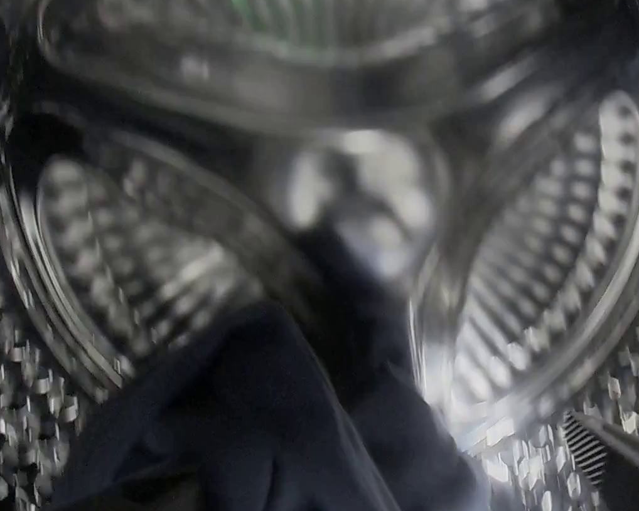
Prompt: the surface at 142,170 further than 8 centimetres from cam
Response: Yep.

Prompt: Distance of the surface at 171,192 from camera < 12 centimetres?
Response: Nope.

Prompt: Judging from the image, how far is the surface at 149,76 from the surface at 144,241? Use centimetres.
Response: 9.7 centimetres.

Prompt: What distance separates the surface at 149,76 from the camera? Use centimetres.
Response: 16.9 centimetres.

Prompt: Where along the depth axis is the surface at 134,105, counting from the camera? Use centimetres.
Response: 17.7 centimetres.

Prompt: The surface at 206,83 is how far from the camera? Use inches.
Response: 6.7 inches.

